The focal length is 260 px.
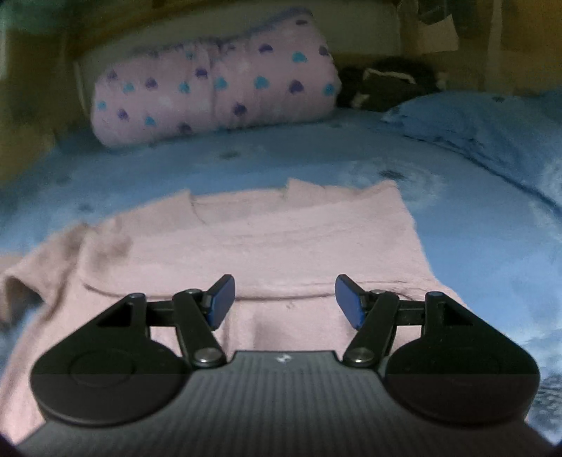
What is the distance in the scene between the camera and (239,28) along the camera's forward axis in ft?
3.433

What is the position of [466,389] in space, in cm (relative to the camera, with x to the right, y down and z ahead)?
(3.8, 3.6, 3.6)

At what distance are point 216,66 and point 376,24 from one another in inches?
37.48

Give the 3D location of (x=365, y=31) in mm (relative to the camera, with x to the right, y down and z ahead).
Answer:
(419, -971, 1059)

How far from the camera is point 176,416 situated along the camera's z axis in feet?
0.115

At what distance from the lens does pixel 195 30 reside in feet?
3.372

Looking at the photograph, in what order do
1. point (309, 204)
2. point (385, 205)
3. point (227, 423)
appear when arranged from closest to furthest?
point (227, 423) → point (385, 205) → point (309, 204)

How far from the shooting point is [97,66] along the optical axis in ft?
3.447

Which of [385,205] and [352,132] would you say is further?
[352,132]

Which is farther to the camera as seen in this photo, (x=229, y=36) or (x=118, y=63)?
(x=229, y=36)

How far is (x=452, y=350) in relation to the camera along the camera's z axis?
0.163ft

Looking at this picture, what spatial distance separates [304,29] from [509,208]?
0.765 meters

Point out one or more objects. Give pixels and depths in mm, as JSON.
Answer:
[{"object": "blue pillow", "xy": [485, 120], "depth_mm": 447}, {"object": "blue bedsheet", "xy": [474, 246], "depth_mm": 236}, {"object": "small pink knit sweater", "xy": [273, 246], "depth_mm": 264}]

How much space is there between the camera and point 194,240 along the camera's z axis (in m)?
0.288

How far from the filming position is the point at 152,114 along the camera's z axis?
0.703 meters

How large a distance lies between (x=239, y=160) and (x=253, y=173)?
131 mm

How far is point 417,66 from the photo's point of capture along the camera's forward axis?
92.9 cm

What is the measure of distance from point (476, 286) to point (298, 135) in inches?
23.40
